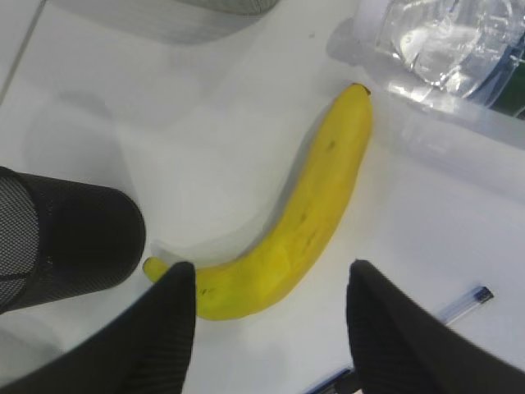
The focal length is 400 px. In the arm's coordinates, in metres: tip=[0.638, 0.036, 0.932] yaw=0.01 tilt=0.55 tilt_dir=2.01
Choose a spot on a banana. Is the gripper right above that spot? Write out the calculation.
Banana: at (316, 213)
Where the gripper would land: (326, 260)
Offset right in the picture ≈ -0.002 m
Offset up in the picture ≈ 0.029 m
Picture right, in the arm's axes = (cos(yaw), sin(yaw)) = (cos(0.01), sin(0.01)) = (1.000, 0.010)
Picture up, in the arm's axes = (-sin(yaw), cos(yaw)) = (-0.010, 1.000)
Move = offset right × picture right + offset up × picture up = -0.002 × (1.000, 0.010) + 0.029 × (-0.010, 1.000) = (-0.002, 0.029) m
New position = tip + move = (0.638, 0.036) + (-0.002, 0.029) = (0.636, 0.065) m
Distance to move = √((-0.002)² + 0.029²) = 0.029 m
Lined up (within 0.02 m)? 0.029 ≥ 0.02, so no
